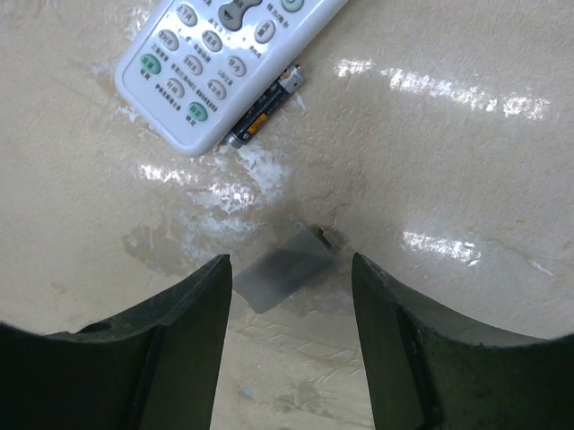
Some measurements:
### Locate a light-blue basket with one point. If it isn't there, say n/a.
n/a

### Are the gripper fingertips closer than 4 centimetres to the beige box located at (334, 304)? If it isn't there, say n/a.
n/a

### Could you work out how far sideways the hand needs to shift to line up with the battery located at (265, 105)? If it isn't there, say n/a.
My estimate is 1.0 centimetres left.

